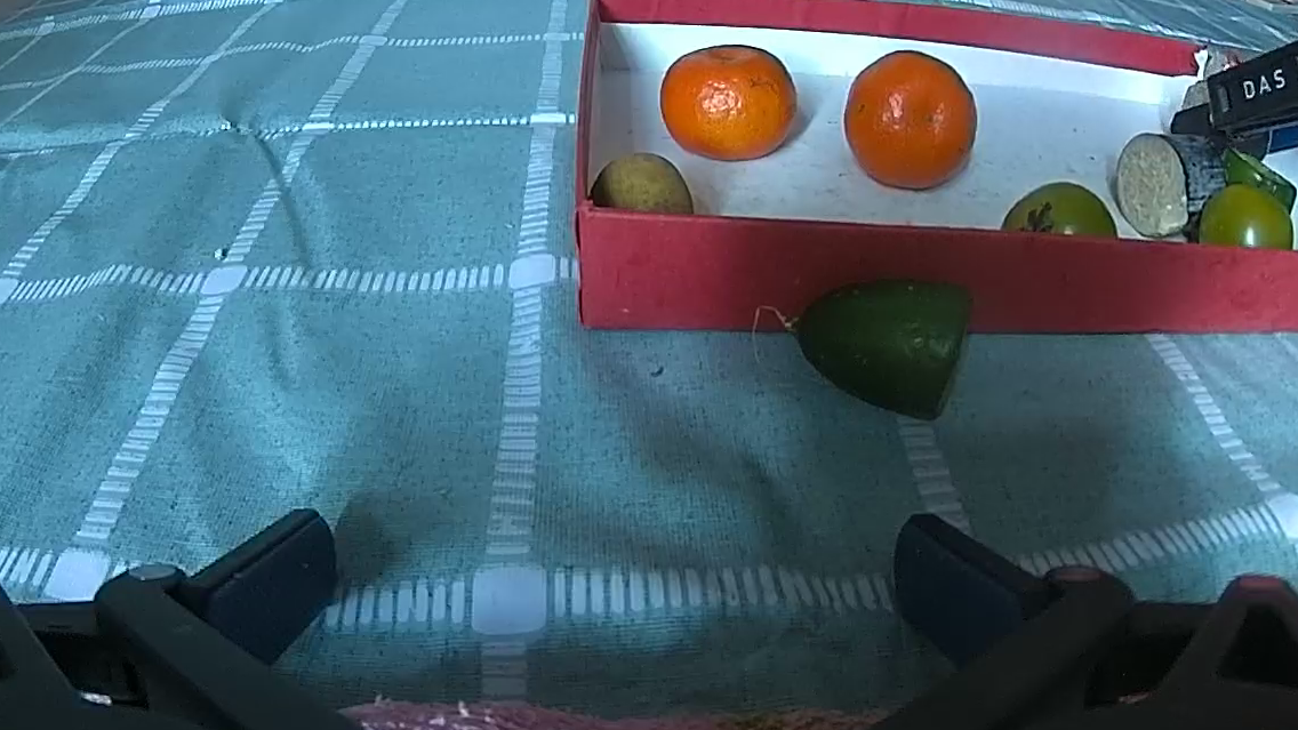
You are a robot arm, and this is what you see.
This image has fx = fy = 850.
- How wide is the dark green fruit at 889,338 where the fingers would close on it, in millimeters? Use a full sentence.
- To fit around the dark green fruit at 889,338, the fingers should spread 27 mm.
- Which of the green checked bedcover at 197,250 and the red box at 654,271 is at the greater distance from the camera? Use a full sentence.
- Between the red box at 654,271 and the green checked bedcover at 197,250, the one that lies farther from the camera is the green checked bedcover.
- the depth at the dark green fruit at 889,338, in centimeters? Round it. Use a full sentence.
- From where the picture was taken, the dark green fruit at 889,338 is about 17 cm away.
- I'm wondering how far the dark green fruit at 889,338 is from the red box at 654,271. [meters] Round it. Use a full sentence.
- As the crow flies, the red box at 654,271 to the dark green fruit at 889,338 is 0.06 m.
